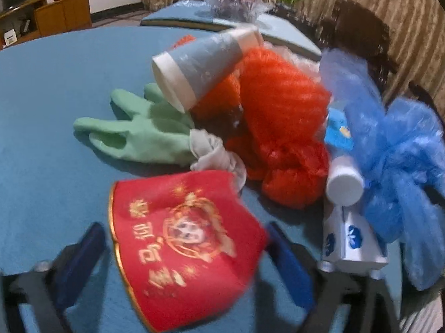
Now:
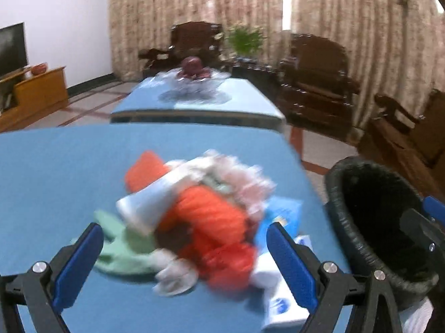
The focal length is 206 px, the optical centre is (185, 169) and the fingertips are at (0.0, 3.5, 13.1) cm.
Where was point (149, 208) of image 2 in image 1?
[198, 63]
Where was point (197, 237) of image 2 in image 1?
[254, 121]
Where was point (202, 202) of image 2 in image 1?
[277, 61]
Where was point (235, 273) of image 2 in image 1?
[304, 176]
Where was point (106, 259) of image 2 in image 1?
[119, 139]
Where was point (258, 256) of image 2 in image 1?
[332, 160]
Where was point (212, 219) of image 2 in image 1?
[290, 85]
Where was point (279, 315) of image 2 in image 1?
[351, 251]
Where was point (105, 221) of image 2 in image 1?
[124, 97]
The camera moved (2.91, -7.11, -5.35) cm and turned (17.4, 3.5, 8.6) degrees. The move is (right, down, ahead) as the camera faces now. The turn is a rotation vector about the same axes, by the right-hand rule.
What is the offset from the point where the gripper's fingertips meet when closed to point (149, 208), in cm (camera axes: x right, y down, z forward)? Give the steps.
Same point in image 1: (198, 63)
Lens distortion: too large to triangulate
Depth ≈ 19.7 cm
Right of the camera = (x − centre x) × depth ÷ focal length = (149 − 185) × 19.7 ÷ 206 = -3.4 cm
Down from the camera = (y − centre y) × depth ÷ focal length = (208 − 169) × 19.7 ÷ 206 = 3.7 cm
Offset = (right, down, depth) − fingertips = (-3.4, 3.7, 19.7) − (0.0, 3.5, 13.1) = (-3.4, 0.2, 6.6) cm
Between the fingers? no
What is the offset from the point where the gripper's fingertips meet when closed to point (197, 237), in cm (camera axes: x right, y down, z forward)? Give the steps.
Same point in image 1: (254, 121)
Lens distortion: too large to triangulate
Depth ≈ 21.0 cm
Right of the camera ≈ 1.2 cm
Down from the camera ≈ 7.2 cm
Offset = (right, down, depth) − fingertips = (1.2, 7.2, 21.0) − (0.0, 3.5, 13.1) = (1.2, 3.7, 7.9) cm
Between the fingers? no
